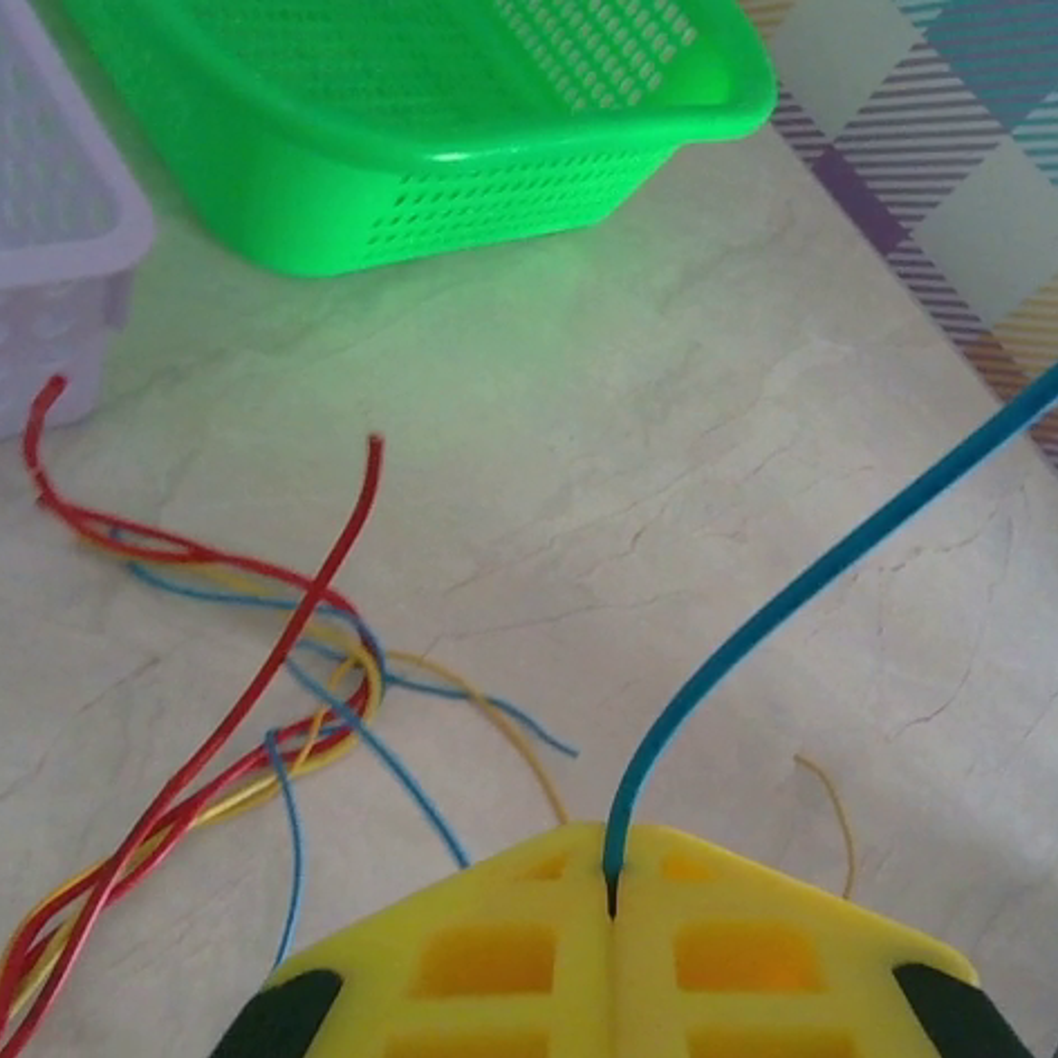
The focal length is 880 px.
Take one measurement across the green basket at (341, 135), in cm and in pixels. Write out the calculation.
Physical size ≈ 20.7 cm
Edge pixels: (151, 137), (731, 137)
Size in pixels = 731 − 151 = 580 px
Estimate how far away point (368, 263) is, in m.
0.325
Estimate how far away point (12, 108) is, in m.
0.231
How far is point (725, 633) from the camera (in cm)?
34.1
